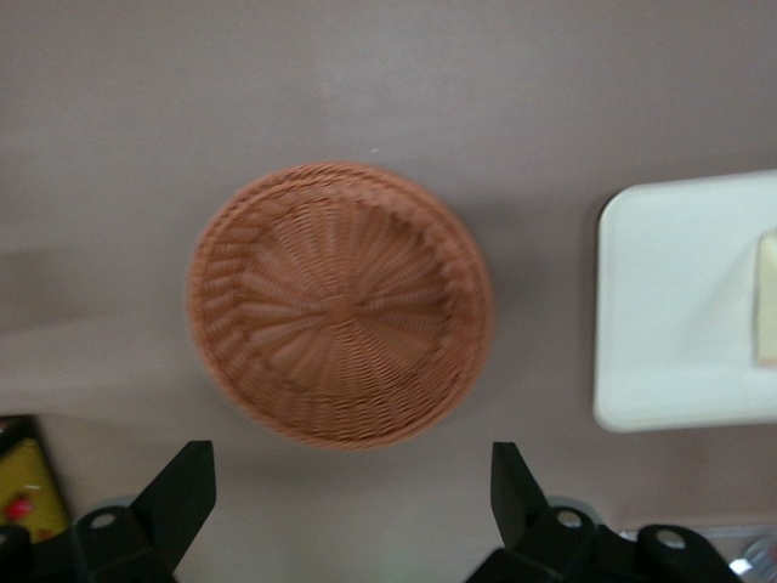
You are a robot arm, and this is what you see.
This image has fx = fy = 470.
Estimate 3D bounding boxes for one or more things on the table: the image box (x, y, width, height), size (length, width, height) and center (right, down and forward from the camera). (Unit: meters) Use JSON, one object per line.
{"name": "brown wicker basket", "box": [188, 163, 305, 286], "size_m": [0.281, 0.281, 0.059], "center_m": [-0.047, 0.020, 0.472]}

